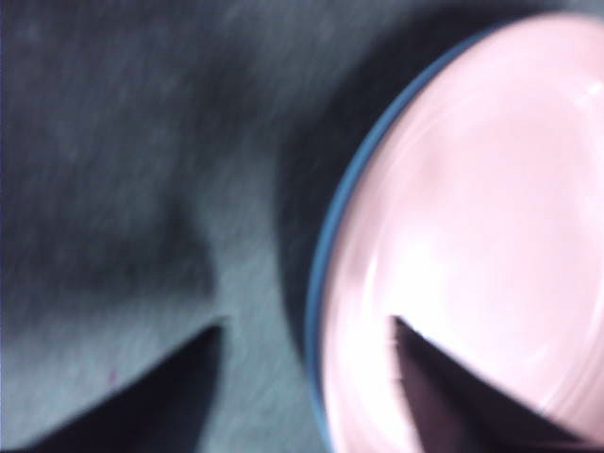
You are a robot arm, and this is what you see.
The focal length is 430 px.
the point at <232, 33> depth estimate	12.7 cm
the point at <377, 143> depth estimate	12.3 cm
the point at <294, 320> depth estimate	15.3 cm
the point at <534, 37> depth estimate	13.5 cm
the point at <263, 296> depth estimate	14.6 cm
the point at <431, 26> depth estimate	15.3 cm
